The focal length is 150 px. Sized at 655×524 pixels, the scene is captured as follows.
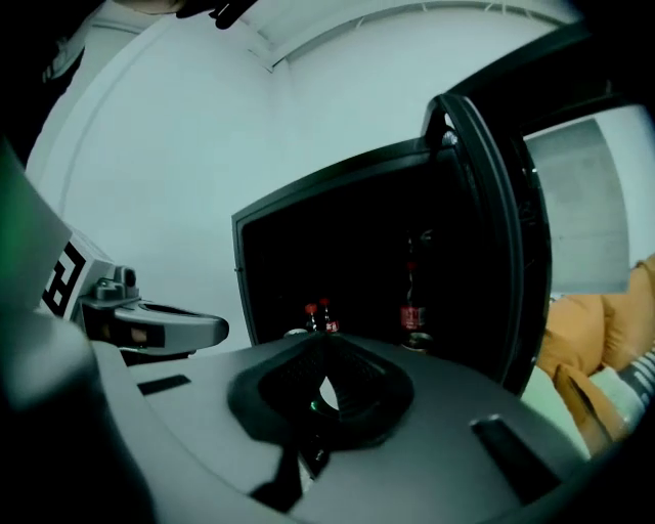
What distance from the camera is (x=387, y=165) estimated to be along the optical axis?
0.451 feet

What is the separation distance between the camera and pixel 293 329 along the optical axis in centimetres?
33.2

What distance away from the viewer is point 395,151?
0.433 ft

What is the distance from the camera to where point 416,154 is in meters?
0.123

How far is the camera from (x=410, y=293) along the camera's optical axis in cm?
26.4

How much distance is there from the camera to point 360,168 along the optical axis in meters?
0.150

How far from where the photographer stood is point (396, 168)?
0.134 meters

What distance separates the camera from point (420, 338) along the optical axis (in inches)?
8.78

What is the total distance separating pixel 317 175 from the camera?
0.575ft

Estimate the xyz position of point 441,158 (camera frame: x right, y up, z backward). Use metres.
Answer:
(0.106, 0.096, -0.111)
